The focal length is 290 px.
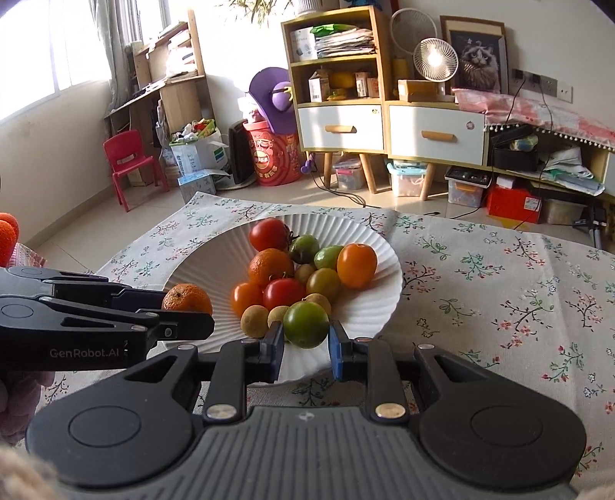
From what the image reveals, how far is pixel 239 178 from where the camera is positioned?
1088mm

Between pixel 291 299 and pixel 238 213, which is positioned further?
pixel 238 213

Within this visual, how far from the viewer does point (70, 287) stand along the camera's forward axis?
16.2 centimetres

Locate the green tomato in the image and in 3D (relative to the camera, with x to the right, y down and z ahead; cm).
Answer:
(306,324), at (0.0, 2.5, 11.5)

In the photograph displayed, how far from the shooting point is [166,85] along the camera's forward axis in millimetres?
1008

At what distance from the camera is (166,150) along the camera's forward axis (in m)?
1.221

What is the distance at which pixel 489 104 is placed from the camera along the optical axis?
0.567m

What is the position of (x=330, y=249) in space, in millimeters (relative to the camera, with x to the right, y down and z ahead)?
(17, -9, 192)

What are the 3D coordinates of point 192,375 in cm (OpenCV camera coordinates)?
(-3.4, 3.4, 7.6)

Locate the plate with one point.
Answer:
(191, 269)

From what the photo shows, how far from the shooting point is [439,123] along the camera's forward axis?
26.25 inches

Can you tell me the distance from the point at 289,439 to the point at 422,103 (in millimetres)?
838

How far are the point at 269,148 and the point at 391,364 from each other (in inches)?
41.10

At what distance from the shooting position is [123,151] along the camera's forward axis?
48.90 inches

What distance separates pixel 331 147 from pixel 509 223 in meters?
0.615

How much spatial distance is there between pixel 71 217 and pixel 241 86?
128.7cm

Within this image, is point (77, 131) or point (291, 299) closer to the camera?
point (291, 299)

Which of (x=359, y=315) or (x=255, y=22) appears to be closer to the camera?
(x=359, y=315)

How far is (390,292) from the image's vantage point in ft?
0.519

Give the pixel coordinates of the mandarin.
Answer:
(186, 297)
